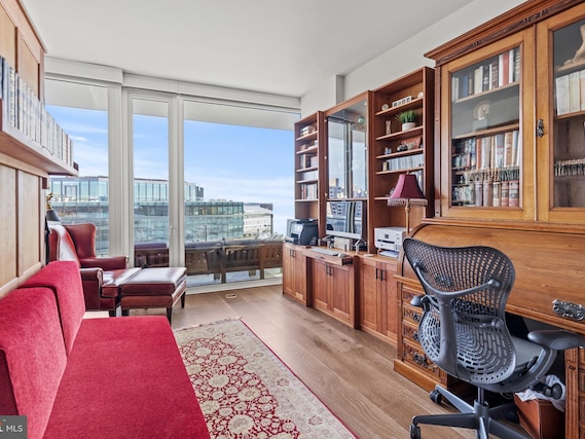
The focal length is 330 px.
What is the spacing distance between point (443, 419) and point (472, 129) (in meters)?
1.74

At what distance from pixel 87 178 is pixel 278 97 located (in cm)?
280

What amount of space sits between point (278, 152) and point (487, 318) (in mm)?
4176

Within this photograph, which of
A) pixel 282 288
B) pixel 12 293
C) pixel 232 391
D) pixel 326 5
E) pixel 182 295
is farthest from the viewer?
pixel 282 288

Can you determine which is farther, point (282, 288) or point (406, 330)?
point (282, 288)

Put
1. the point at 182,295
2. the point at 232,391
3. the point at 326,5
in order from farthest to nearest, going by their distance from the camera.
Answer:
the point at 182,295
the point at 326,5
the point at 232,391

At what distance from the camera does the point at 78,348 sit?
1.69 m

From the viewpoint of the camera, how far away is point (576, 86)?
5.55 ft

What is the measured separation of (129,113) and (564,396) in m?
4.71

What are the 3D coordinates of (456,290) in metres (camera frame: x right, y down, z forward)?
(0.76, 0.33, 1.55)

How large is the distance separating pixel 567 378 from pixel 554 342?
35 centimetres

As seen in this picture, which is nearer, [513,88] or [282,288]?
[513,88]

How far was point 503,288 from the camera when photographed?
1396 millimetres

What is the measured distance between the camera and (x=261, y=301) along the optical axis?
419cm

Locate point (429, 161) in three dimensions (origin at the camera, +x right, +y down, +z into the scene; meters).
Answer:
(1.10, -0.47, 2.72)

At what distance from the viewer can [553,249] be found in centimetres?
166

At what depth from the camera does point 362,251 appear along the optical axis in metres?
3.38

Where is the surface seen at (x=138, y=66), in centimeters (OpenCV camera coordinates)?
(-183, -181, 389)

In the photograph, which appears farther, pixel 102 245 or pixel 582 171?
pixel 102 245

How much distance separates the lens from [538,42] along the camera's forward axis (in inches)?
70.5

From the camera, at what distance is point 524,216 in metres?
1.86

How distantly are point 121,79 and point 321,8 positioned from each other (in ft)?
8.54

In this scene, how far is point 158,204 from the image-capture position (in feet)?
14.4
